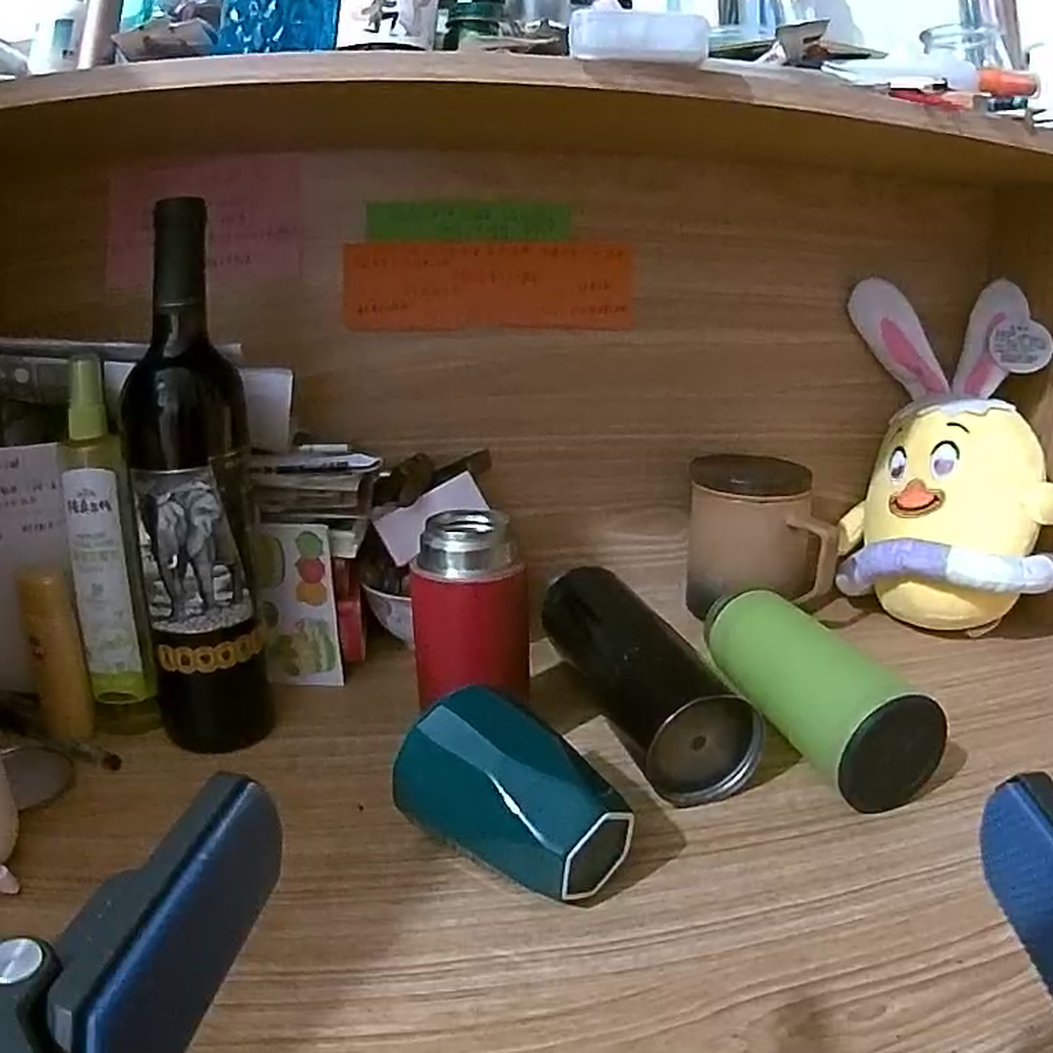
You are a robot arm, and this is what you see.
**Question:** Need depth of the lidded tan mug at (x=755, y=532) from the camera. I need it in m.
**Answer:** Maybe 0.582 metres.

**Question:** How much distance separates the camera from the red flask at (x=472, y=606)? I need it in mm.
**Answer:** Depth: 406 millimetres.

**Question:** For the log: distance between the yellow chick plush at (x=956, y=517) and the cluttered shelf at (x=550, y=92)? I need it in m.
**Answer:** Looks like 0.388 metres.

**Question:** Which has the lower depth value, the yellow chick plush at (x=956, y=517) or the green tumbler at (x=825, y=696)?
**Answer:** The green tumbler sits closer.

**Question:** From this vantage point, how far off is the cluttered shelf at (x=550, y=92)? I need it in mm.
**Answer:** 360 millimetres, roughly.

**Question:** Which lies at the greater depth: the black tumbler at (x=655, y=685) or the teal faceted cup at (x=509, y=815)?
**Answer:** The farther one is the black tumbler.

